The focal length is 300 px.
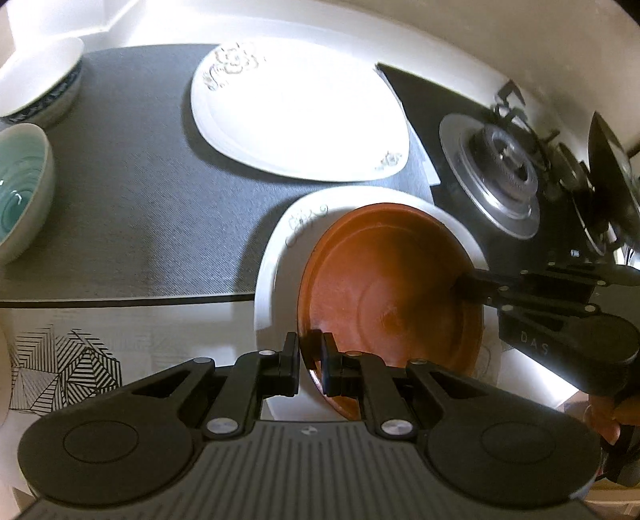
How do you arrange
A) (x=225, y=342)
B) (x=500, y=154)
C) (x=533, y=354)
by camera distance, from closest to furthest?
(x=533, y=354)
(x=225, y=342)
(x=500, y=154)

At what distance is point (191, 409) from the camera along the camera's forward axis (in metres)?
0.07

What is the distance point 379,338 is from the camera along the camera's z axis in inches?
7.27

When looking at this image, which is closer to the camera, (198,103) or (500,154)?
(198,103)

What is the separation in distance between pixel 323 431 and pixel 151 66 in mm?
356

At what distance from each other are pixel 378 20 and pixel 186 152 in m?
0.38

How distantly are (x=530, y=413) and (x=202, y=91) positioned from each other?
31.2 cm

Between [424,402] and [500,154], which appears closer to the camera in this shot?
[424,402]

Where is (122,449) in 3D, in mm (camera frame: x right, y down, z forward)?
(-39, 37, 47)

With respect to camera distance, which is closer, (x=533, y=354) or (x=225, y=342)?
(x=533, y=354)

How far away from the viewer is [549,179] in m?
0.45

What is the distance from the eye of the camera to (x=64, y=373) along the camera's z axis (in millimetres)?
137

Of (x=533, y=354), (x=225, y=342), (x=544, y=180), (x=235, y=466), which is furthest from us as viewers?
(x=544, y=180)

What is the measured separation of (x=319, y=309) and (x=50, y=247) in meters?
0.20

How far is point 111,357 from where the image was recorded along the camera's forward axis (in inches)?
6.02

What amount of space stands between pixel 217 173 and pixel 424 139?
0.24 meters

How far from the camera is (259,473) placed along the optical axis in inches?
1.86

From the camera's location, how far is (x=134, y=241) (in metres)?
0.18

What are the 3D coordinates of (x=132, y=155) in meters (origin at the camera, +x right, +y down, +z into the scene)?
(-0.142, -0.095, 0.198)

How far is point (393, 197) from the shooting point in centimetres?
22.9

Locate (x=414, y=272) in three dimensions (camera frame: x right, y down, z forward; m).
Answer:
(0.072, -0.002, 0.203)

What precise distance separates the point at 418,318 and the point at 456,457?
156 millimetres

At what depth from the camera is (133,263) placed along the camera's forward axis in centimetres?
17.6
